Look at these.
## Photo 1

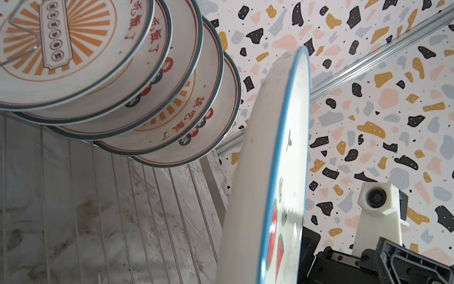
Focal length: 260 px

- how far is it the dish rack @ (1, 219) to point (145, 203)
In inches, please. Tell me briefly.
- ~7.6 inches
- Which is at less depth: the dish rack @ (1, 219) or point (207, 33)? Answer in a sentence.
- The closer one is the dish rack @ (1, 219).
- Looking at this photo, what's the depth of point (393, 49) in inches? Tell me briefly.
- Depth: 31.3 inches.
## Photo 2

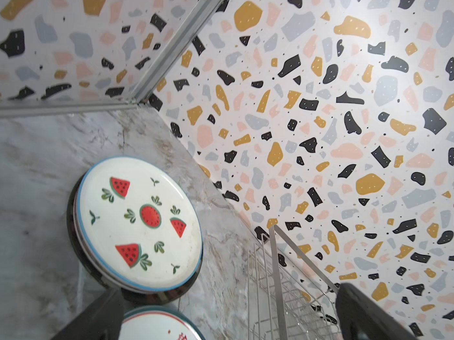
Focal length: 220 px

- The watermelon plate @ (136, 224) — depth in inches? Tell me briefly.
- Maybe 12.5 inches.
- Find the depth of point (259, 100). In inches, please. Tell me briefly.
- About 22.9 inches.
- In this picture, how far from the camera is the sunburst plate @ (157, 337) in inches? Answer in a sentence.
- It's 9.8 inches away.
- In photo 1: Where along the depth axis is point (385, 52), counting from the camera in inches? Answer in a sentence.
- Its depth is about 31.5 inches.
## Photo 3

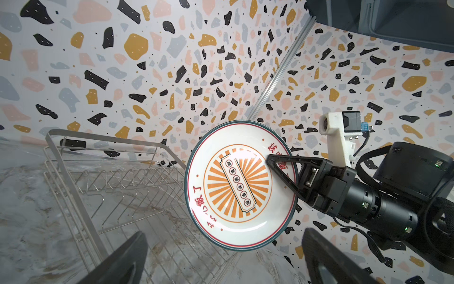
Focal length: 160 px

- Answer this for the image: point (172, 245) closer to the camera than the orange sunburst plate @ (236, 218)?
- No
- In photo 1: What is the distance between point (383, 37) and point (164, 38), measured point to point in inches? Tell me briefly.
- roughly 30.1 inches
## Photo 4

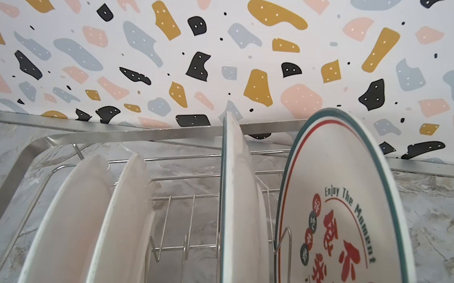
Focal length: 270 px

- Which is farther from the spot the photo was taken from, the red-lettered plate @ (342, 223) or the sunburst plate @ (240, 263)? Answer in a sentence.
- The red-lettered plate is farther.
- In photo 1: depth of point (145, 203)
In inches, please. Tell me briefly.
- 15.3 inches or so.
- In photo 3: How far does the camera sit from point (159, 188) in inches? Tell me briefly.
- Depth: 21.3 inches.
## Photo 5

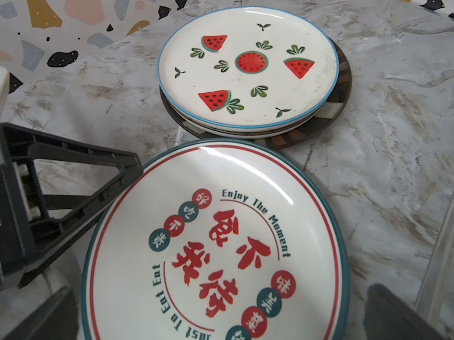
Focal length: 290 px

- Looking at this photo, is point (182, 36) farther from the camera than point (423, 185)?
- Yes
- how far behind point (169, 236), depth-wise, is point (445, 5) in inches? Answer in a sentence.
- It's 7.0 inches farther away.
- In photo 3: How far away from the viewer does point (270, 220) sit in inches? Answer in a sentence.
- That's 9.7 inches.
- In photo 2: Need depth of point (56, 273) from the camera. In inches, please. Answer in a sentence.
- The depth is 9.4 inches.
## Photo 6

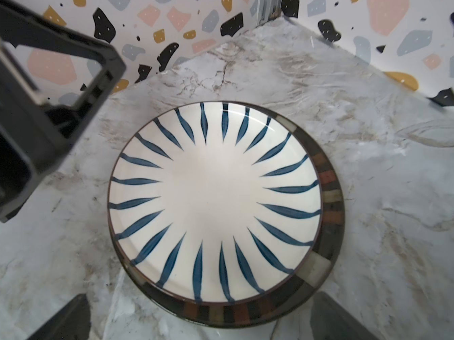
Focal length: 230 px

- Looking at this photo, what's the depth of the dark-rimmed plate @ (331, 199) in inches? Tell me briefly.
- Looks like 8.8 inches.
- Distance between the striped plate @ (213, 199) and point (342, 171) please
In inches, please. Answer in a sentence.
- That's roughly 6.0 inches.
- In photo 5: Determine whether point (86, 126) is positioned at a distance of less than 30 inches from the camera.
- Yes
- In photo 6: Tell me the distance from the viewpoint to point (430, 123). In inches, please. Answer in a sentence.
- Its depth is about 12.4 inches.
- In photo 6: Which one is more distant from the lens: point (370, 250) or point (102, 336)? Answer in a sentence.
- My answer is point (370, 250).
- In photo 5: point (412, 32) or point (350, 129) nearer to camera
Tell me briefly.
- Should be point (350, 129).
